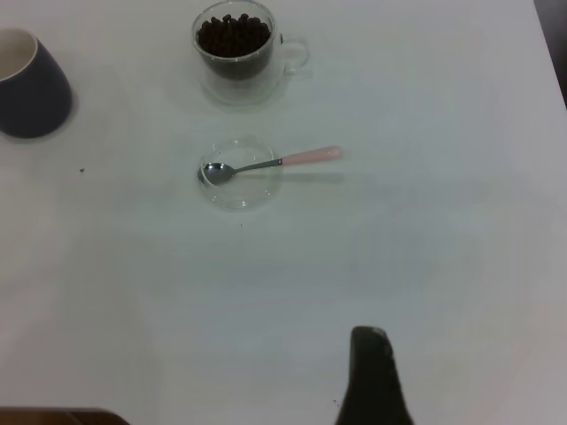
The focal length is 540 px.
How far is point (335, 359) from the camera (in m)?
0.46
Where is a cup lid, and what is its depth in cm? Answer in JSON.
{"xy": [238, 173], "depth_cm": 55.2}
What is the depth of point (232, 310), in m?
0.48
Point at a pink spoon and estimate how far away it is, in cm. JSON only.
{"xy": [271, 164], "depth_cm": 55.5}
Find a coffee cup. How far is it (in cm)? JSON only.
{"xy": [234, 49], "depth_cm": 55.6}
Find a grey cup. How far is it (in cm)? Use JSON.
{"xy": [32, 83], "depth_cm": 53.9}
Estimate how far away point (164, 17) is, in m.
0.67
